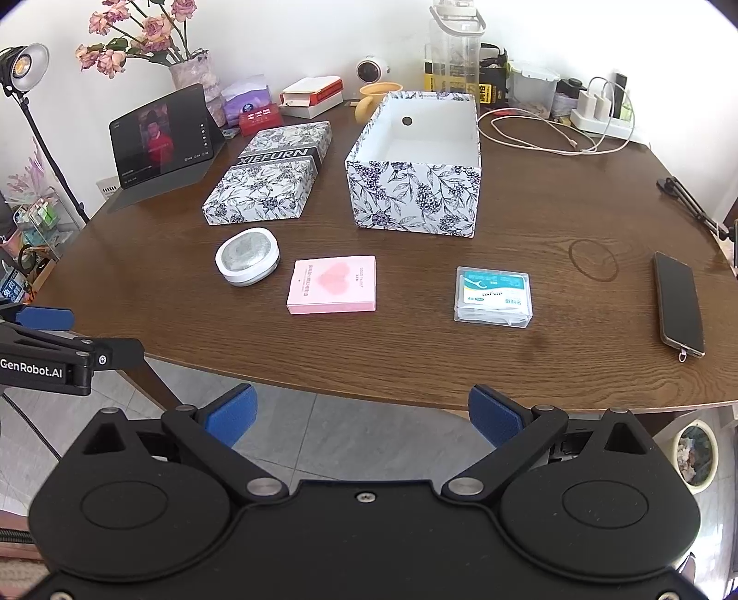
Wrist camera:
From the camera's point of view, is the round white case located at column 247, row 257 more than 0.88 m away? True or false? false
Say the depth of the spot at pixel column 122, row 224. Maybe 0.573 m.
